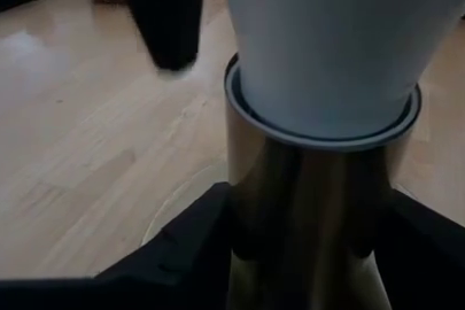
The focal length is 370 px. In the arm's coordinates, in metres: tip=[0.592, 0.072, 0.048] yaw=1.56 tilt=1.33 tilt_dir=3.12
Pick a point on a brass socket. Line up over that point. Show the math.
Brass socket: at (311, 223)
Spot straight below the gripper: (295, 245)
Offset right in the image ≈ -0.003 m
Offset up in the image ≈ -0.028 m, after correcting for the viewing angle (in raw pixels, the point is above the landing spot)
Image right, in the arm's axes = (cos(yaw), sin(yaw)) = (cos(1.56), sin(1.56)) = (0.011, 1.000)
Image up, in the arm's axes = (-sin(yaw), cos(yaw)) = (-1.000, 0.011)
Move = offset right × image right + offset up × image up = -0.003 × (0.011, 1.000) + (-0.028) × (-1.000, 0.011) = (0.028, -0.003) m
New position = tip + move = (0.592, 0.072) + (0.028, -0.003) = (0.620, 0.069) m
Length of the move = √(0.028² + (-0.003)²) = 0.028 m
Already lined up (within 0.02 m)? 0.028 ≥ 0.02, so no
